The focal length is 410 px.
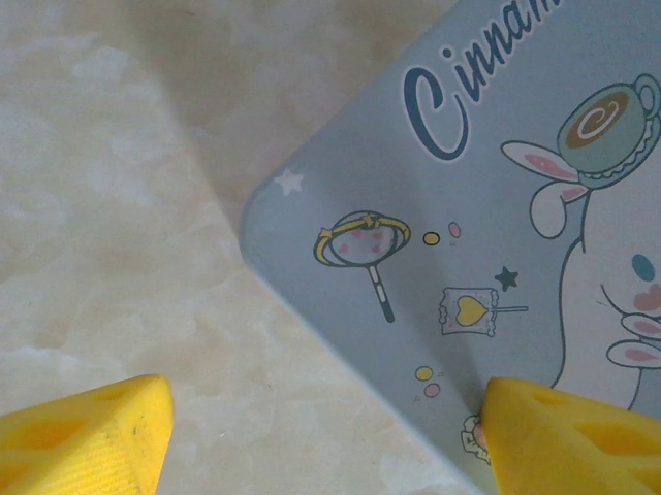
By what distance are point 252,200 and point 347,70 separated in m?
0.071

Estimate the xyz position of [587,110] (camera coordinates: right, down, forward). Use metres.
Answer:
(0.068, -0.036, 0.104)

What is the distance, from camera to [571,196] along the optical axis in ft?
0.334

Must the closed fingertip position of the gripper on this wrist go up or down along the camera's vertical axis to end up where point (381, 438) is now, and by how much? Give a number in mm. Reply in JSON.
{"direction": "down", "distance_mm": 42}

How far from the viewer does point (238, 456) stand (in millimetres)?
153

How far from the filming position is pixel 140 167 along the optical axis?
0.509 feet

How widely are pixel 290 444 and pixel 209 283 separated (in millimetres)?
70

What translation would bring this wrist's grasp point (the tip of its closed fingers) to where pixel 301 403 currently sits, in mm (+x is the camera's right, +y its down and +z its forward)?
(-10, 26, 65)

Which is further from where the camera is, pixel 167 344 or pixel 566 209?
pixel 167 344

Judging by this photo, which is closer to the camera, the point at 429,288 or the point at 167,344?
the point at 429,288

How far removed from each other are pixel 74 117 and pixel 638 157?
7.26 inches

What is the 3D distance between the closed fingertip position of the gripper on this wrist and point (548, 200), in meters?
0.073

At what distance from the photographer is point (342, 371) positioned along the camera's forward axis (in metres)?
0.163

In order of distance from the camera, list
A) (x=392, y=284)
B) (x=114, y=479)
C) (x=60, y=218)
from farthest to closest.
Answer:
(x=60, y=218) → (x=392, y=284) → (x=114, y=479)

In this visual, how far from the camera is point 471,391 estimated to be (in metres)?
0.092

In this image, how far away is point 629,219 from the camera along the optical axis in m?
0.102

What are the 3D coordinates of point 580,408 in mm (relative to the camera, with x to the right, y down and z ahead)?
(48, 29, 75)

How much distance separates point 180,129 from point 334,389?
119 millimetres

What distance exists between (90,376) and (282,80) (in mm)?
136

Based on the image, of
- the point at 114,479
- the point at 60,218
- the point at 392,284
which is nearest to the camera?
the point at 114,479

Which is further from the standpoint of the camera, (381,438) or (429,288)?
(381,438)

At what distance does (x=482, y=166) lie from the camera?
0.323 feet

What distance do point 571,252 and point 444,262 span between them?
3.4cm

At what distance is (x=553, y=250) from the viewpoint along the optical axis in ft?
0.328

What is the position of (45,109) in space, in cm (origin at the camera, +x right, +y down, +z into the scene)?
(-10.4, -5.3, 15.1)

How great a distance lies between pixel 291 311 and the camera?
157 millimetres

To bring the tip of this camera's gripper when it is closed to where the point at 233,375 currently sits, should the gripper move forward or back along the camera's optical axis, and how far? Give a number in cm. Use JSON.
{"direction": "forward", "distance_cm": 6.1}
